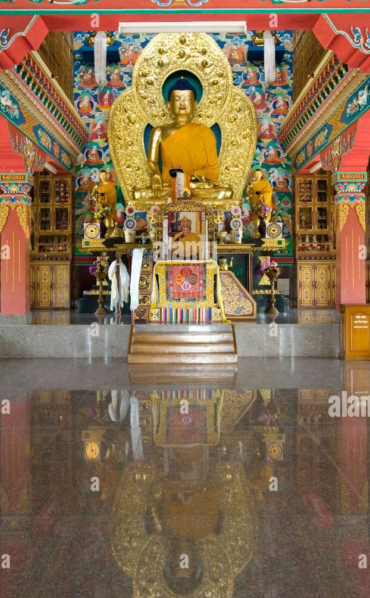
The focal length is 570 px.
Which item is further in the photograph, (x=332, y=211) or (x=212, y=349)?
(x=332, y=211)

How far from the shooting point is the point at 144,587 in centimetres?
203

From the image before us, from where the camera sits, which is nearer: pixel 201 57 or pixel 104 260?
pixel 104 260

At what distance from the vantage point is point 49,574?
211 centimetres

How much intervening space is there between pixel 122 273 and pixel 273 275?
113 inches

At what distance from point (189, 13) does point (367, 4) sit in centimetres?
160

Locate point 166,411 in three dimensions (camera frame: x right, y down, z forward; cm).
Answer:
(-15, 92, 467)

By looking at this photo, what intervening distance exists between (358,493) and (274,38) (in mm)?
11810

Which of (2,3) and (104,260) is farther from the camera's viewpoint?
(104,260)

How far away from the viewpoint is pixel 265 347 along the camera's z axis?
27.5 ft

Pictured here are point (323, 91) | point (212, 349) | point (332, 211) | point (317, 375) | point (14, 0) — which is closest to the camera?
point (14, 0)

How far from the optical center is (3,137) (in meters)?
8.55

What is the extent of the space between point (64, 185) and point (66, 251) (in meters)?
1.56

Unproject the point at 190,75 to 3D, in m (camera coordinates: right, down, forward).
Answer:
(0.12, -5.29, 13.21)

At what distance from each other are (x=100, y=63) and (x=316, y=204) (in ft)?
18.5

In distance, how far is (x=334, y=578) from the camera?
81.5 inches

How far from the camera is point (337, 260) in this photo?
934cm

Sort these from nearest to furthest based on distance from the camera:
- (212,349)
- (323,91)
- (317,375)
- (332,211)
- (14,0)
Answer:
(14,0) < (317,375) < (212,349) < (323,91) < (332,211)

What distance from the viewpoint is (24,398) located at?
5.27 m

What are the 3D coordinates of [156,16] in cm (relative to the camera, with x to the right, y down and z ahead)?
(-27, -260, 513)

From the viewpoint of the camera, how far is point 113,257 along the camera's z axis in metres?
12.0

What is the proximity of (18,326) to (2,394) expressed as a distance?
10.6ft

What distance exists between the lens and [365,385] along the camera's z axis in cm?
589
